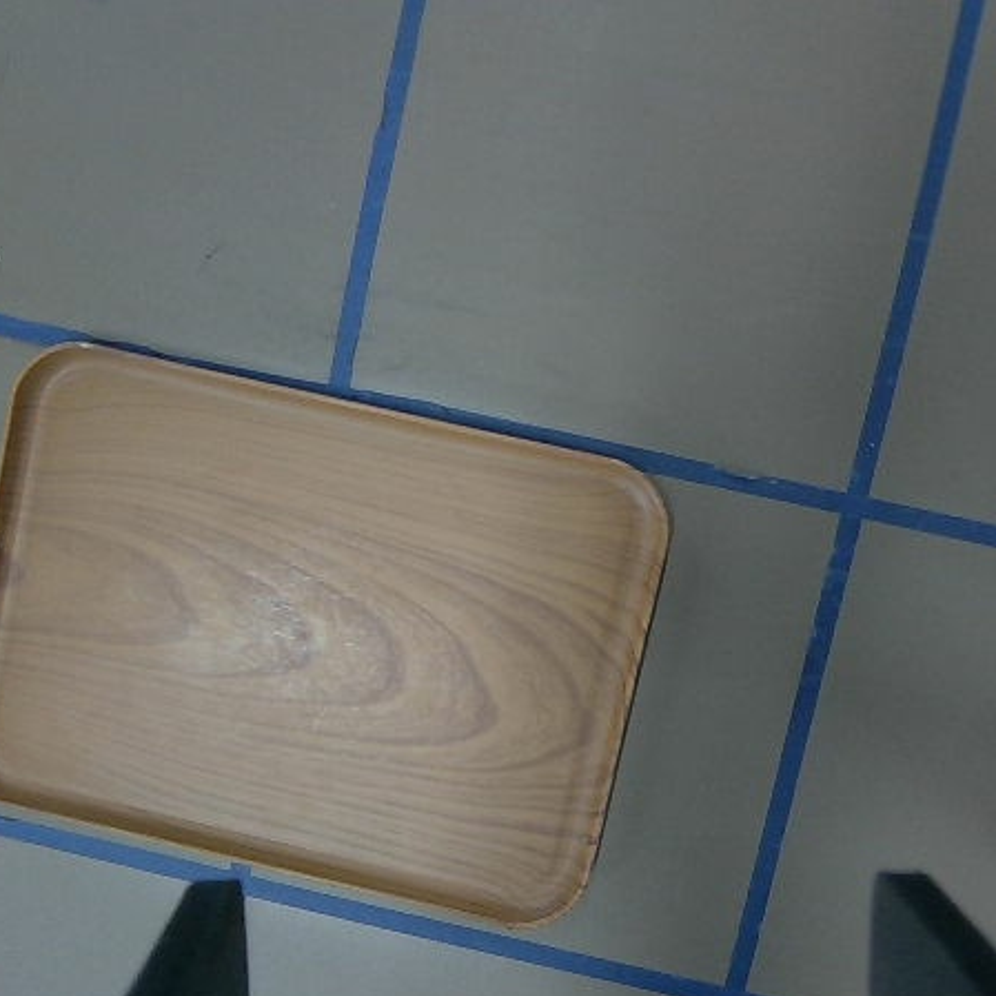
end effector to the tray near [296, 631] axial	32.8 cm.
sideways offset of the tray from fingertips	9.9 cm to the left.
